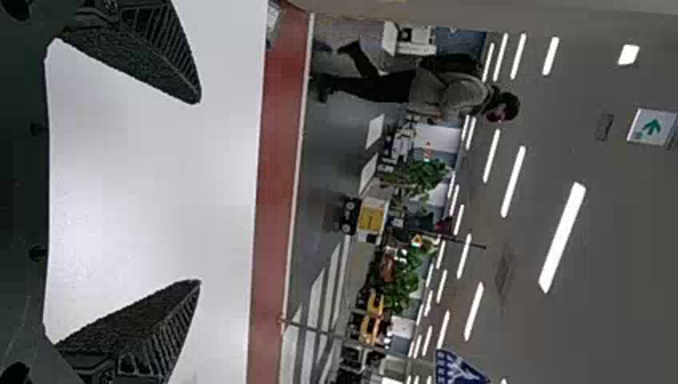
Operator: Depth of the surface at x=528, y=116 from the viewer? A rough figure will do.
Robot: 5.9 m
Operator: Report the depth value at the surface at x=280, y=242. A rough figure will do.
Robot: 3.2 m
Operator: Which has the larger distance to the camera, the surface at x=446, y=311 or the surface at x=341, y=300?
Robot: the surface at x=446, y=311
